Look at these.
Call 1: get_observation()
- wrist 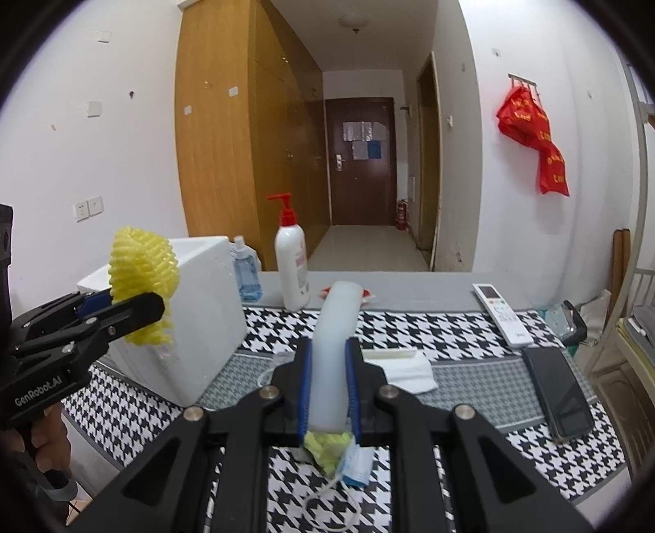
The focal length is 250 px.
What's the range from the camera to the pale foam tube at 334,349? About 12.6 centimeters
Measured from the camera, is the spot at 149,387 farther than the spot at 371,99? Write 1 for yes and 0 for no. 0
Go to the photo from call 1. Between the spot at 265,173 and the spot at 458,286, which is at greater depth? The spot at 265,173
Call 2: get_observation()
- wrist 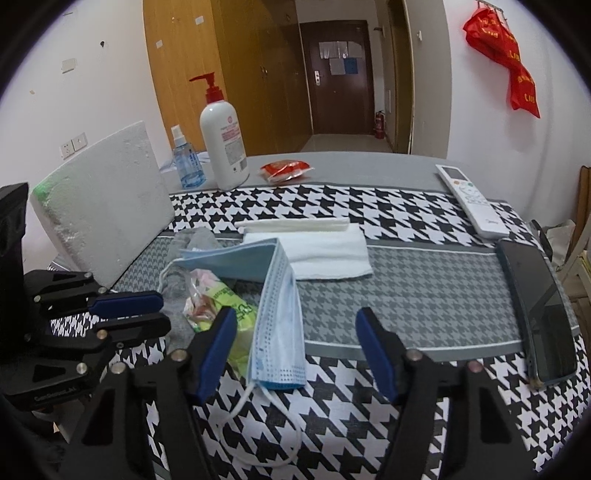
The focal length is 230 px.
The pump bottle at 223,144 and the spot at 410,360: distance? About 34.2 centimeters
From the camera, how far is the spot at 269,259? About 15.6 centimeters
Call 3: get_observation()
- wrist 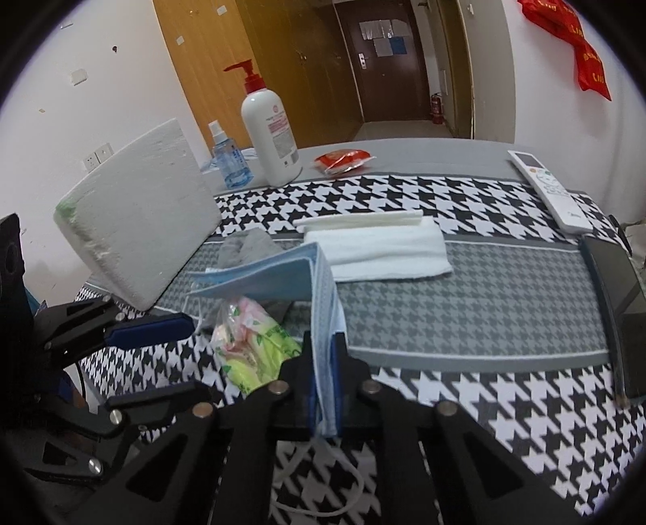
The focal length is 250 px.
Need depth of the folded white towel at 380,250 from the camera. About 19.0 centimeters
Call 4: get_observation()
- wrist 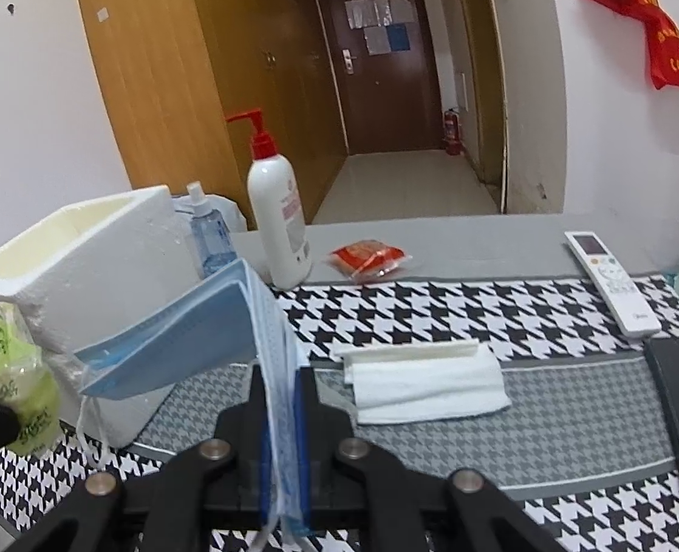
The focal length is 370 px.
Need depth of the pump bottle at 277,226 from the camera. About 37.9 centimeters
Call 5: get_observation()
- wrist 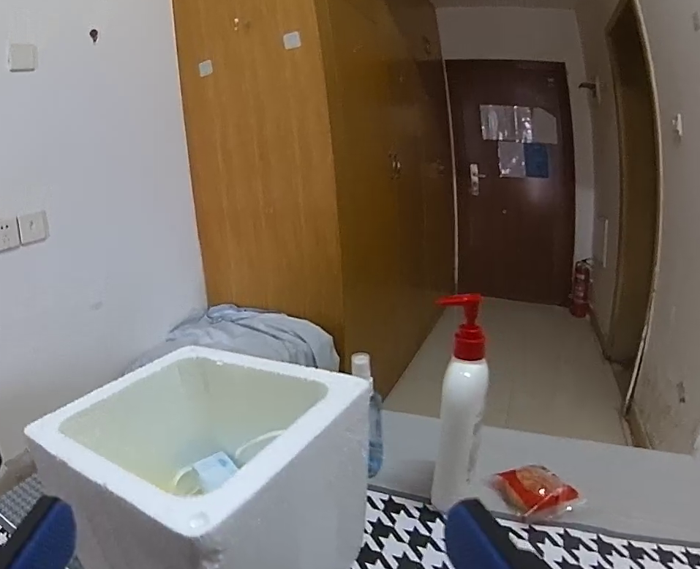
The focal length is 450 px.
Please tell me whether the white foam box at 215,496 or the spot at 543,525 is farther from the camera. The spot at 543,525
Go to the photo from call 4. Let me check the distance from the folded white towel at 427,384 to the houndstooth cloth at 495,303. About 13.2 centimeters
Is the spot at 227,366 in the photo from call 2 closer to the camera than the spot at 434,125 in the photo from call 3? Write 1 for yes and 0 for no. 1
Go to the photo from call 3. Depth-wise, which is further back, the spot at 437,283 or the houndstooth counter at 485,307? The spot at 437,283
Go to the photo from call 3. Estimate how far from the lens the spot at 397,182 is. About 27.6 centimeters
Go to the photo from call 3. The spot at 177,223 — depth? About 24.9 centimeters
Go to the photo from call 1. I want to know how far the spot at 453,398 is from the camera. About 24.2 centimeters
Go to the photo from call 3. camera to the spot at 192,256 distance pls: About 27.8 centimeters
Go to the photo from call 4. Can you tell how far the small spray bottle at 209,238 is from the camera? About 43.8 centimeters
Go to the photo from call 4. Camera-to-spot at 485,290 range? About 36.7 centimeters
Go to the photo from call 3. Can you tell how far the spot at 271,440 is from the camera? About 6.0 centimeters
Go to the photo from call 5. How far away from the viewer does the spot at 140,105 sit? About 137.8 centimeters
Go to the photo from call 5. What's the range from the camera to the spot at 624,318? About 240.9 centimeters
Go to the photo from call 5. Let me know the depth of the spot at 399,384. About 230.4 centimeters
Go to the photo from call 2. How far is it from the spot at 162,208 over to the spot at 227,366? About 24.7 centimeters
